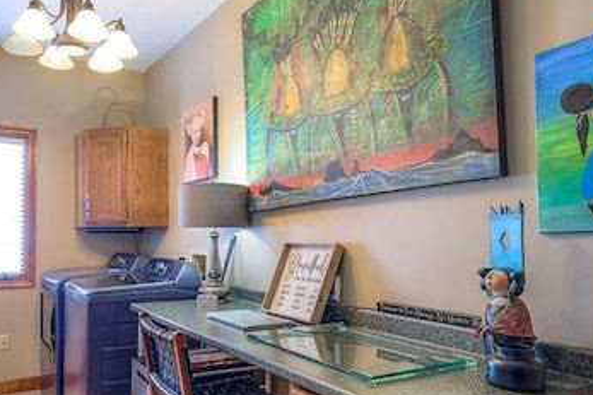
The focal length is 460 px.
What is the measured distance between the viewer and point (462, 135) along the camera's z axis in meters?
1.62

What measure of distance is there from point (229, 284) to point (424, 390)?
1.79 m

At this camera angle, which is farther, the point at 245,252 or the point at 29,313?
the point at 29,313

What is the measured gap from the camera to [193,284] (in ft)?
8.95

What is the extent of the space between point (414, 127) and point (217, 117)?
1546 mm

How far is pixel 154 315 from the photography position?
2.04m

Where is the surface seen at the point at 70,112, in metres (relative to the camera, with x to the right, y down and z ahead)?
(-1.90, -0.72, 3.67)

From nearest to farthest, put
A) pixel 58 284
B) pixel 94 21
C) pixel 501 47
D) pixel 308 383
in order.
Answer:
1. pixel 308 383
2. pixel 501 47
3. pixel 94 21
4. pixel 58 284

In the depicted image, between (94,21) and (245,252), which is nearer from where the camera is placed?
(94,21)

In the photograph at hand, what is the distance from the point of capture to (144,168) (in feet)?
11.3

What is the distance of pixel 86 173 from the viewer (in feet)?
11.2

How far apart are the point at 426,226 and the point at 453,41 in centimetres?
60

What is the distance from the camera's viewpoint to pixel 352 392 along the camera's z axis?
1.11 metres

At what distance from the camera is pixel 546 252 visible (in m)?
1.44

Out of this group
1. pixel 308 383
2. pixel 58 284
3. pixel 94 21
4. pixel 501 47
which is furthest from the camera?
pixel 58 284

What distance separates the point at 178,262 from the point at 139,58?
182 centimetres

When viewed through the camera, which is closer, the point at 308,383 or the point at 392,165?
the point at 308,383

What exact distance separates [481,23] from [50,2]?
252 centimetres

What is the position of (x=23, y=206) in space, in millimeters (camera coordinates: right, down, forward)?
(-2212, 63, 3408)

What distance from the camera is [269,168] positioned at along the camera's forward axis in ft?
8.09

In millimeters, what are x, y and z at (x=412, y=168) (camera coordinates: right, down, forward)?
(387, -94, 1760)

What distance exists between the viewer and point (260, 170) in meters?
2.53

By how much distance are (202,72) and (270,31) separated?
0.88m
